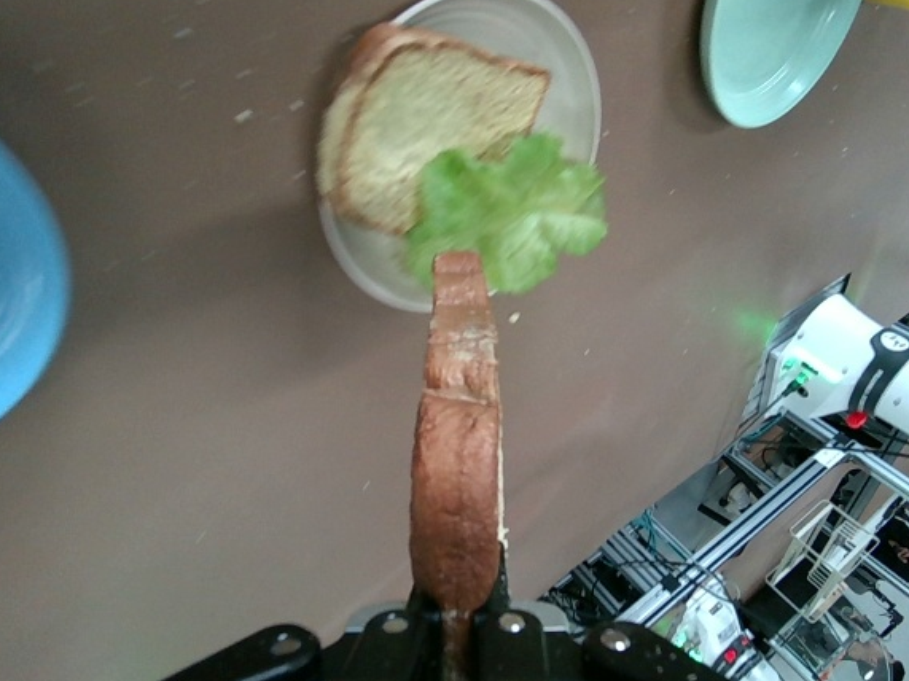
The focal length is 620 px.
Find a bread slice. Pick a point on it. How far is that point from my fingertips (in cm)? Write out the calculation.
Where the fingertips would meet: at (464, 575), depth ≈ 16.4 cm
Bread slice: at (422, 93), depth ≈ 31.6 cm
Ahead = object depth − fingertip depth = 31.6 − 16.4 = 15.2 cm
Right of the fingertips ≈ -3.1 cm
Down from the fingertips ≈ -19.0 cm
Straight-line distance = √(ahead² + right² + down²) = √(15.2² + (-3.1)² + (-19.0)²) = 24.5 cm
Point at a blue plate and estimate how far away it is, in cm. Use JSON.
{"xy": [779, 10], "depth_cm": 49.9}
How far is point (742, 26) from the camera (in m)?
0.48
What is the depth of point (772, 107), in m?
0.54
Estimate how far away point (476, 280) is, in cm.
16.9
